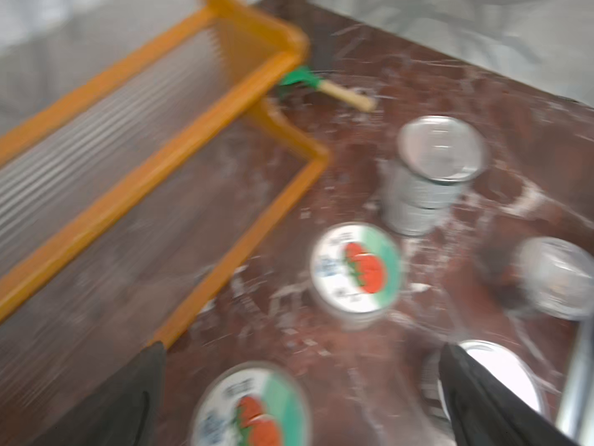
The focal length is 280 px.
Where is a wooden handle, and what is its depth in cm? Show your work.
Pixel: (360, 101)
Endpoints: (318, 85), (375, 108)
Span in the image = sqrt((375 - 318)**2 + (108 - 85)**2) = 61 px
Actual span ~ 9.6 cm
Depth = focal length * actual span / span in the image = 280 * 9.6 / 61 = 44.1 cm
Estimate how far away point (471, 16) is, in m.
0.52
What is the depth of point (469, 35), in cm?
54.5
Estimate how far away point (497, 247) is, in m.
0.34
